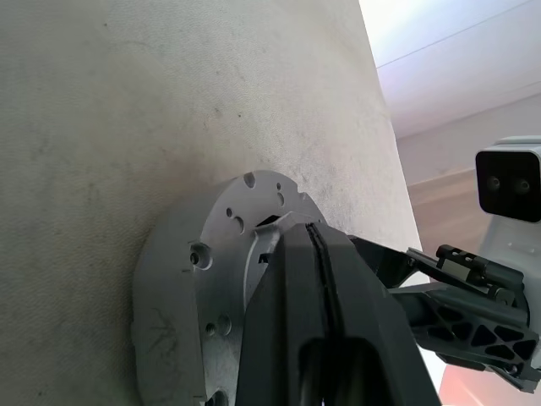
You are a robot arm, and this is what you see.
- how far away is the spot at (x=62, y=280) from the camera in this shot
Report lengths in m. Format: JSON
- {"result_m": 0.081}
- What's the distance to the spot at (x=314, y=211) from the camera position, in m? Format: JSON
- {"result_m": 0.153}
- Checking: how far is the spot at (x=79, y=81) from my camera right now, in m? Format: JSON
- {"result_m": 0.097}
